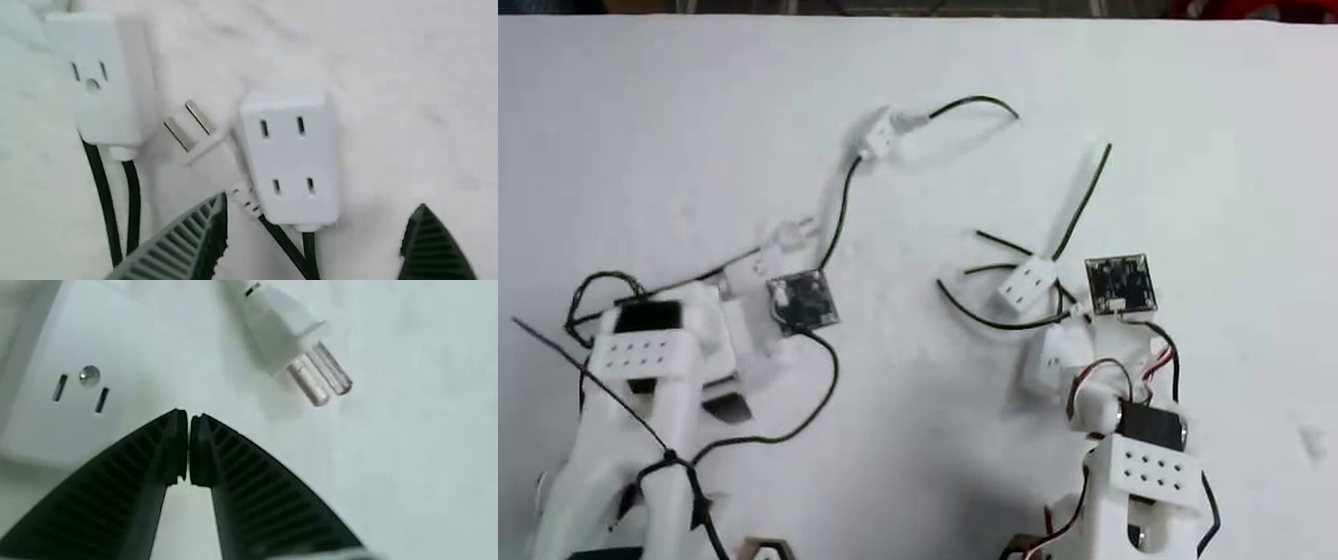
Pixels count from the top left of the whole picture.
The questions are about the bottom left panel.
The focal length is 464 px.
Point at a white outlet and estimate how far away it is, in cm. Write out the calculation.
Pixel: (72, 374)
Edges: (14, 340), (136, 383)
Size in the image = √((136 - 14)² + (383 - 340)²) = 129 px
True size ≈ 3.3 cm
Depth = focal length · true size / size in the image = 464 · 3.3 / 129 = 11.9 cm
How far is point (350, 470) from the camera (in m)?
0.148
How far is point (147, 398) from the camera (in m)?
0.139
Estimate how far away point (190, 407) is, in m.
0.141
